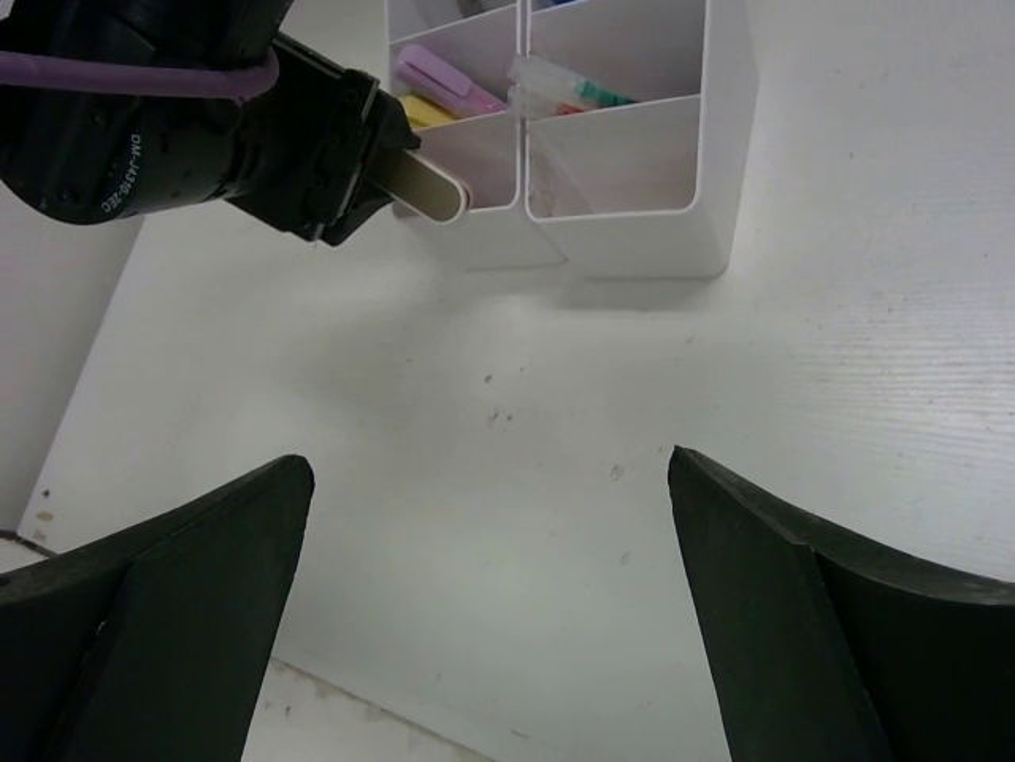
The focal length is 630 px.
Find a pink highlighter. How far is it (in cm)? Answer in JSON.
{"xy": [432, 78], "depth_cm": 36.5}
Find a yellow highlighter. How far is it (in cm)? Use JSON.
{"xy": [424, 115], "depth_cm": 37.7}
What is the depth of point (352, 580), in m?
0.40
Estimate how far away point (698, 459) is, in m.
0.13
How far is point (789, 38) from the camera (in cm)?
37.4
